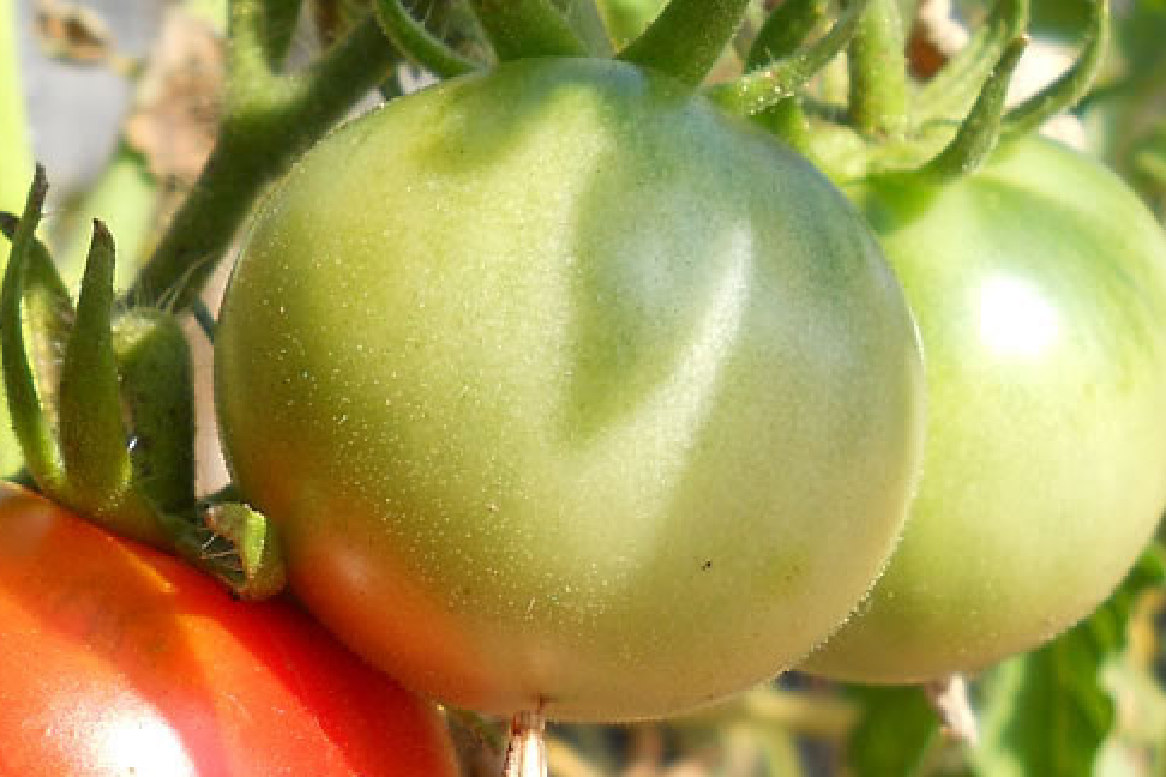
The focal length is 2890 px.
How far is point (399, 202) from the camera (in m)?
0.20
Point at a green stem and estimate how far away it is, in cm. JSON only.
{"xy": [265, 152], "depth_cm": 24.0}
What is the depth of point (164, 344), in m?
0.23
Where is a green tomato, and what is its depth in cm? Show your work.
Location: (572, 392)
Edge pixels: (236, 267), (903, 516)
Apparent span = √((903 − 236)² + (516 − 267)²) = 712 px
Actual span ≈ 4.9 cm
Distance from the camera = focal length × actual span / apparent span = 2890 × 4.9 / 712 = 19.9 cm
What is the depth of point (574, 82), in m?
0.20
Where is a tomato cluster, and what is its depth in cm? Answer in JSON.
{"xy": [449, 526], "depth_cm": 19.9}
